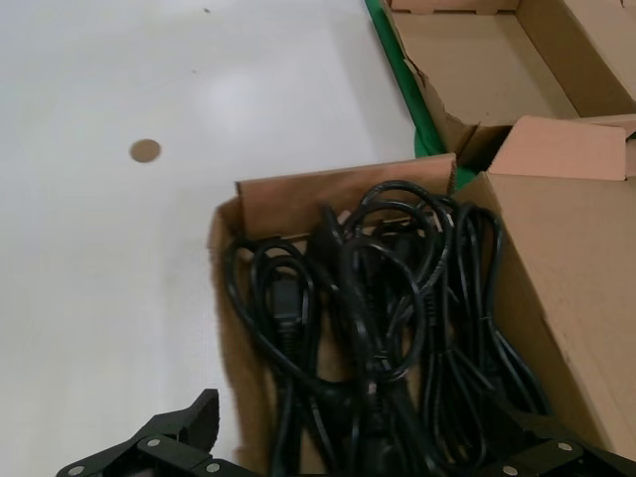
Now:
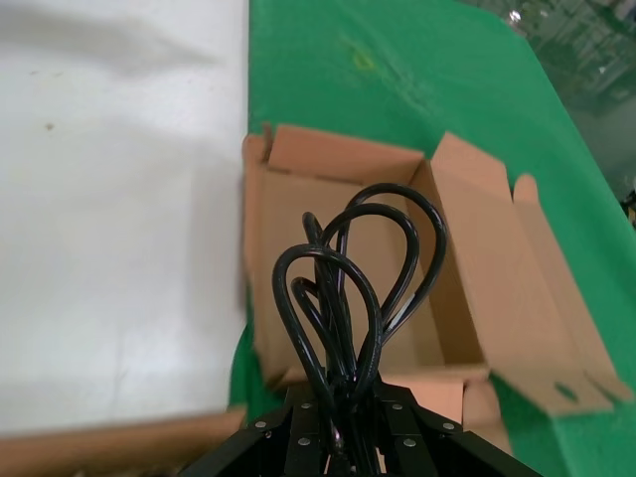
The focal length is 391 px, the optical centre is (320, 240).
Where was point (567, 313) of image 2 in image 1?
out of view
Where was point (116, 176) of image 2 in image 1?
[272, 36]
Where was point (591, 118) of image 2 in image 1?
out of view
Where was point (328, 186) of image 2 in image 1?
[447, 17]
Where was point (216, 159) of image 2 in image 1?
[344, 12]
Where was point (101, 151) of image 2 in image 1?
[253, 20]
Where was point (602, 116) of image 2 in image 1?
out of view
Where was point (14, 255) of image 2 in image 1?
[224, 99]
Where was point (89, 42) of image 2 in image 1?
out of view
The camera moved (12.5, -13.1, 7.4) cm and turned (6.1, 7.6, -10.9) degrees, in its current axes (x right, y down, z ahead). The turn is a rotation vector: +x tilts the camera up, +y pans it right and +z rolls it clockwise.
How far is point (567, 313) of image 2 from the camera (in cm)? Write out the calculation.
Match in image 1: out of view, so can't triangulate
Depth ≈ 46.2 cm
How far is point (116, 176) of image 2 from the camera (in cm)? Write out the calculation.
Match in image 1: (272, 36)
Lens distortion: small
With the camera's turn undone = (272, 36) rotated by (-6.1, -7.6, 10.9) degrees = (257, 73)
Disparity in x = 257 - 116 = 141 px
Pixels from centre = 257 - 320 = -63 px
Depth = (focal length · move right - pixels from centre · move ahead) / disparity = (391 · 12.5 - (-63) · 7.4) / 141 = (4887.5 - (-466.2)) / 141 = 5353.7 / 141 = 38.0 cm
